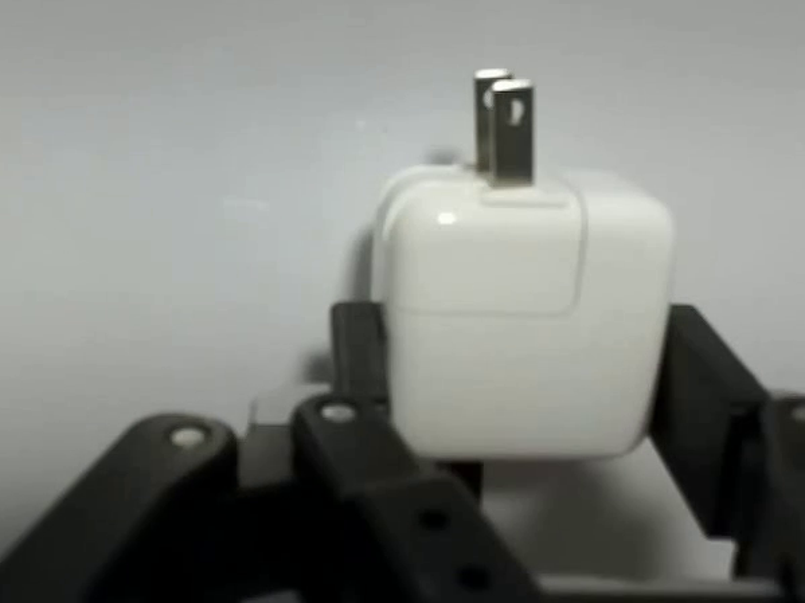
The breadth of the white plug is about 5 centimetres.
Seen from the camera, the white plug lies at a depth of 15 centimetres.
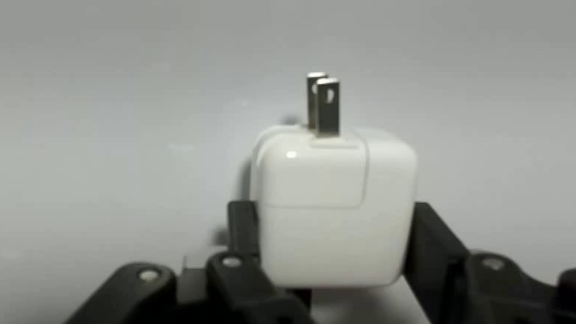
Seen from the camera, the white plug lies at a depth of 15 centimetres.
